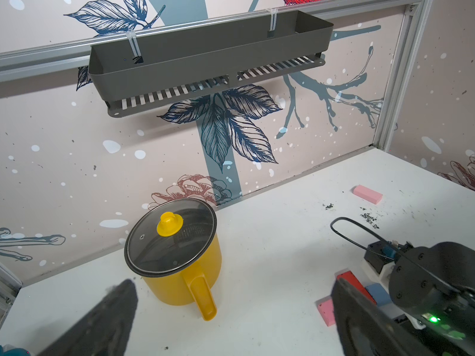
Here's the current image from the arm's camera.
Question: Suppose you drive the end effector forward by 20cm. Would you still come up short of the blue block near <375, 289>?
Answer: No.

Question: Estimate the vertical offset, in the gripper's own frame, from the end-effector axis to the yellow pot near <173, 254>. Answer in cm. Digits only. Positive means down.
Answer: 17.5

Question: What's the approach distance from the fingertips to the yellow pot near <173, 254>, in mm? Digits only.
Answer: 180

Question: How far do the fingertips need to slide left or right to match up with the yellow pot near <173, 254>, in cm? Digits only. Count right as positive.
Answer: -9.9

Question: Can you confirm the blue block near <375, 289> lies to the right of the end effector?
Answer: Yes.

